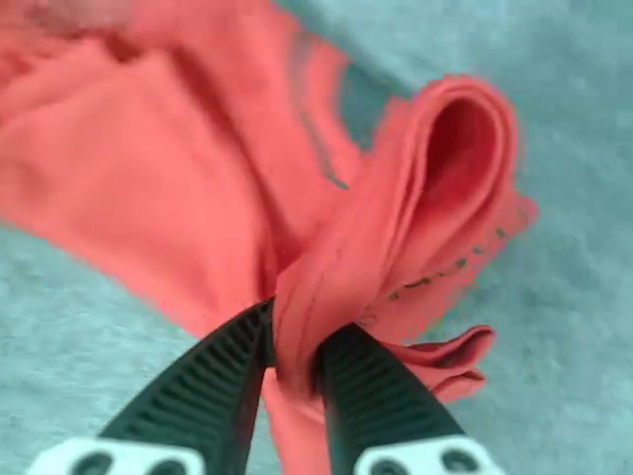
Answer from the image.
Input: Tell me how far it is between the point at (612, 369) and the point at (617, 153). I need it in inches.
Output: 4.2 in
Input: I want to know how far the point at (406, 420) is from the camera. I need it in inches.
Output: 3.4 in
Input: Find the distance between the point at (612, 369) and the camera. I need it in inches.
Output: 8.5 in
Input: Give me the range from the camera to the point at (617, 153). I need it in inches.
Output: 7.0 in
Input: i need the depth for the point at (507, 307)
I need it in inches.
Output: 8.0 in
